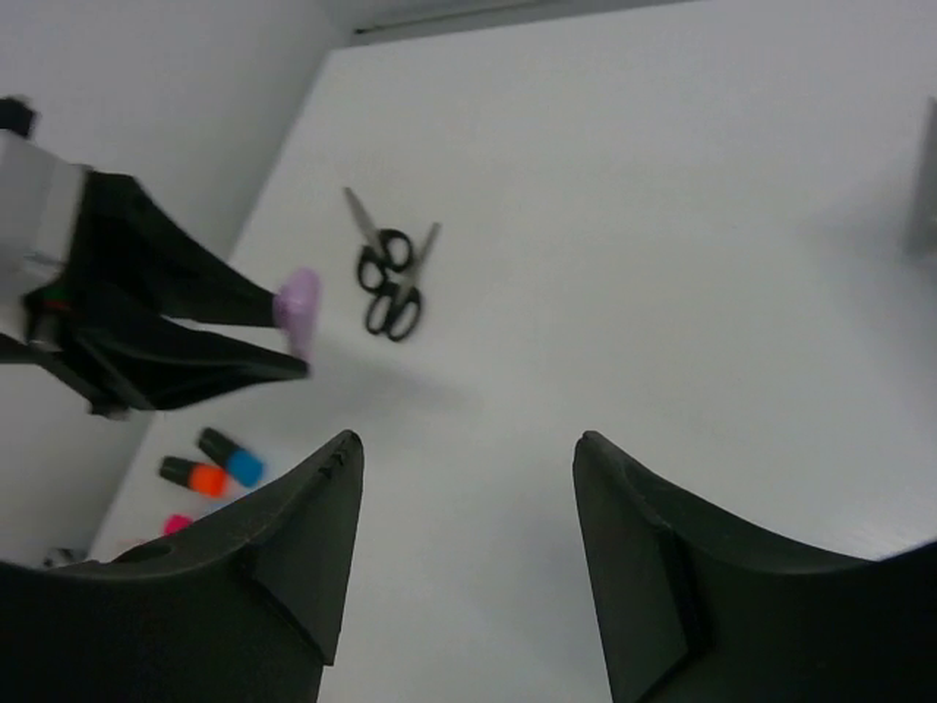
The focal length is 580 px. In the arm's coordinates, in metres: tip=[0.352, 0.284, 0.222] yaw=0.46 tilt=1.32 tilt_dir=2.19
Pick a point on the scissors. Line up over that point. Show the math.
Scissors: at (388, 277)
Spot straight below the gripper: (678, 542)
Error right in the image ≈ -0.222 m
Error up in the image ≈ 0.248 m
Image right, in the arm's axes = (cos(yaw), sin(yaw)) = (cos(0.46), sin(0.46)) = (0.896, 0.444)
Image up, in the arm's axes = (-sin(yaw), cos(yaw)) = (-0.444, 0.896)
Move = error right × image right + error up × image up = -0.222 × (0.896, 0.444) + 0.248 × (-0.444, 0.896) = (-0.309, 0.124) m
New position = tip + move = (0.352, 0.284) + (-0.309, 0.124) = (0.043, 0.408) m
Distance to move = √((-0.309)² + 0.124²) = 0.333 m
Lined up before the move (within 0.02 m)? 0.333 ≥ 0.02, so no
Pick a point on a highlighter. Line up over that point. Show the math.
Highlighter: at (300, 309)
Spot straight below the gripper: (678, 542)
Error right in the image ≈ -0.101 m
Error up in the image ≈ 0.082 m
Image right, in the arm's axes = (cos(yaw), sin(yaw)) = (cos(0.46), sin(0.46)) = (0.896, 0.444)
Image up, in the arm's axes = (-sin(yaw), cos(yaw)) = (-0.444, 0.896)
Move = error right × image right + error up × image up = -0.101 × (0.896, 0.444) + 0.082 × (-0.444, 0.896) = (-0.127, 0.029) m
New position = tip + move = (0.352, 0.284) + (-0.127, 0.029) = (0.225, 0.313) m
Distance to move = √((-0.127)² + 0.029²) = 0.130 m
Lined up before the move (within 0.02 m)? 0.130 ≥ 0.02, so no
